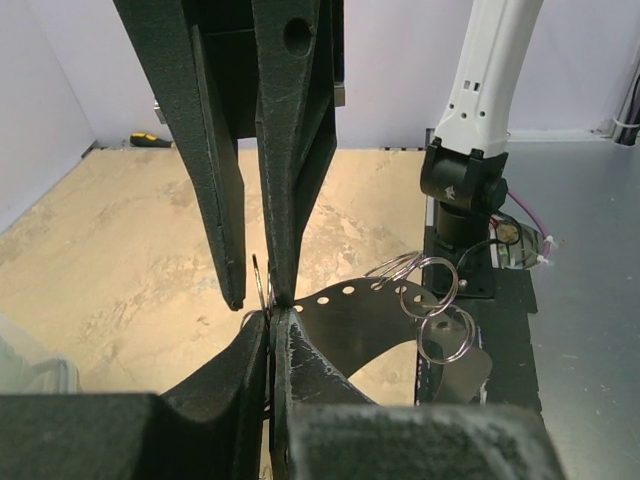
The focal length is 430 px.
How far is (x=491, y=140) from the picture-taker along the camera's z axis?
44.4 cm

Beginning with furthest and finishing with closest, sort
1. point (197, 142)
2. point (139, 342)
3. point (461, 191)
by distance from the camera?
point (139, 342) > point (461, 191) > point (197, 142)

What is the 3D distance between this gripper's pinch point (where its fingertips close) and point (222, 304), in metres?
0.413

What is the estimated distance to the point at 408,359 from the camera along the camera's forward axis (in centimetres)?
46.2

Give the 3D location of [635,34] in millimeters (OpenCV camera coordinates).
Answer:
(449, -293, 631)

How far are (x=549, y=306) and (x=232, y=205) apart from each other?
0.460 metres

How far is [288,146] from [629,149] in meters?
0.764

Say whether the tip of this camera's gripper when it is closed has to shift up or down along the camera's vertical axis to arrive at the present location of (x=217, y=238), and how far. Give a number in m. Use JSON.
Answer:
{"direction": "up", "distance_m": 0.026}

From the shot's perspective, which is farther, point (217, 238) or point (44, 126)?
point (44, 126)

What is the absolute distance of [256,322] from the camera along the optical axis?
0.431 feet

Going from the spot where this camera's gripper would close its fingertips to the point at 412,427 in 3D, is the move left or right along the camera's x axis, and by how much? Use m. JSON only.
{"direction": "right", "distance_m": 0.022}

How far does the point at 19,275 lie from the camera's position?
0.632 m

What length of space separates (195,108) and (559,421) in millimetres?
421

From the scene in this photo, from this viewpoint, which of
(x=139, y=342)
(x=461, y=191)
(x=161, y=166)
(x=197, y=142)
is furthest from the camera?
(x=161, y=166)

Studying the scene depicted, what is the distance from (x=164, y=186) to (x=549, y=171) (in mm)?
642

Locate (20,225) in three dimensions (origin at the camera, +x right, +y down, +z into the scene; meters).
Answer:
(-0.532, -0.026, 0.732)

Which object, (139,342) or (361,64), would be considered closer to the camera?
(139,342)

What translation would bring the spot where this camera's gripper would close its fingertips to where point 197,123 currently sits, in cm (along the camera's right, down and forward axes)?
(-2.0, -5.9, -2.6)

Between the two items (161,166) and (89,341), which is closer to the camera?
(89,341)

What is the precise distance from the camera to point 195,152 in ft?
0.405

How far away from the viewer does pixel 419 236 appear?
601mm

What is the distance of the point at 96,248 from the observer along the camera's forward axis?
65.8cm

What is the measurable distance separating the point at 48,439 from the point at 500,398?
44.9cm

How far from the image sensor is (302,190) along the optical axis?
0.479ft

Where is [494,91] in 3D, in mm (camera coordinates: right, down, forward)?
(168, -143, 422)

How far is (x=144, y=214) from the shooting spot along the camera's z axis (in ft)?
2.337

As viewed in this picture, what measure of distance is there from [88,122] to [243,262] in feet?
3.239
